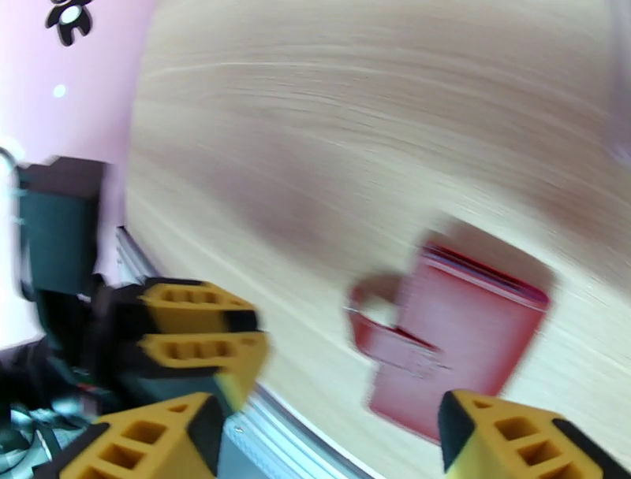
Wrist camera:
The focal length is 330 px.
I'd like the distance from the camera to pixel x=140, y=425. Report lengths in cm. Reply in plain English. 6.7 cm.
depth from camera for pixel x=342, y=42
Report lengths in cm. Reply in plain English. Roughly 17.7 cm.
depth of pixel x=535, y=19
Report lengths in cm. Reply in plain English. 10.3 cm from the camera.
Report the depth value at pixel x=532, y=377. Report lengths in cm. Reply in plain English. Its depth is about 14.1 cm.
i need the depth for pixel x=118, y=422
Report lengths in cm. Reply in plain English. It's about 6.3 cm away.
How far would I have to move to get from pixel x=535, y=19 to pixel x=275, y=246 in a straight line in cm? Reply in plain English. Around 23.1 cm.
